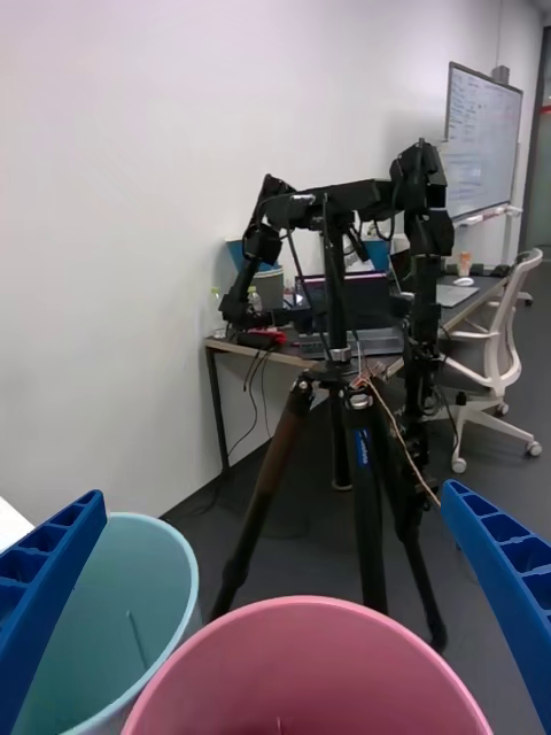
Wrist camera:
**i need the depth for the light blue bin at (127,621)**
35.7 cm

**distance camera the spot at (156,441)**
178.7 cm

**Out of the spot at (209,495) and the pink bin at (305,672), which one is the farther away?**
The spot at (209,495)

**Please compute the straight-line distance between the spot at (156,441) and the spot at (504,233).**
407.2 cm

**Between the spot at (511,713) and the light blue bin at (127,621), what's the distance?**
121.4 cm

